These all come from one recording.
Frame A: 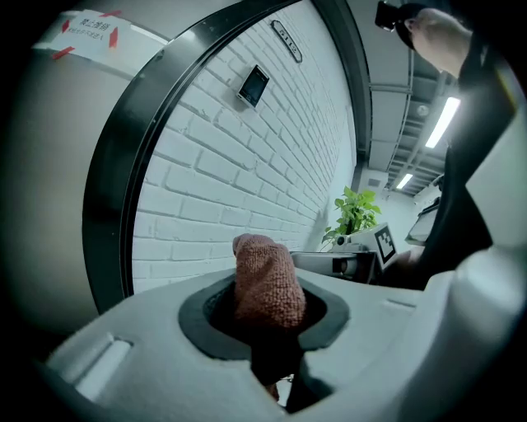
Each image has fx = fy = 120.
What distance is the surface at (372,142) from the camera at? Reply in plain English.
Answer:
The surface at (372,142) is at a depth of 1890 millimetres.
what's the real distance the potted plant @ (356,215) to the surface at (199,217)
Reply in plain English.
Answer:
A string stretched from the potted plant @ (356,215) to the surface at (199,217) would measure 1400 millimetres.
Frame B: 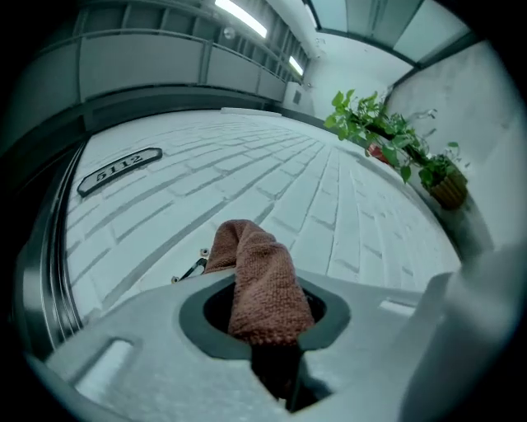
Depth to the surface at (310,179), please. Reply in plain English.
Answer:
The depth at the surface at (310,179) is 346 millimetres.
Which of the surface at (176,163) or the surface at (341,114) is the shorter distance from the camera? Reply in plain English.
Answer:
Measured from the camera, the closer of the surface at (176,163) and the surface at (341,114) is the surface at (176,163).
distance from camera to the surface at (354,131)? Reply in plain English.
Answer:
The surface at (354,131) is at a depth of 819 millimetres.
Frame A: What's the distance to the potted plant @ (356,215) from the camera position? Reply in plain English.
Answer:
The potted plant @ (356,215) lies at roughly 1125 millimetres from the camera.
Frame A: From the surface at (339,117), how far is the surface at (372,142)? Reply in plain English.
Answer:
Measured point to point, the surface at (339,117) and the surface at (372,142) are 1714 millimetres apart.
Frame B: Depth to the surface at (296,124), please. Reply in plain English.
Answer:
Relative to the camera, the surface at (296,124) sits at a depth of 1674 millimetres.
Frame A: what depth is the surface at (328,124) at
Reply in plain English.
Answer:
The distance between the lens and the surface at (328,124) is 835 millimetres.
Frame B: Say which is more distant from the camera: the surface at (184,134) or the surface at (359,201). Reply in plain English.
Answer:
Comparing the surface at (184,134) with the surface at (359,201), the object at greater depth is the surface at (184,134).
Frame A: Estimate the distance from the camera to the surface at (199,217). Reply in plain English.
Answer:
The surface at (199,217) appears at a camera distance of 317 millimetres.
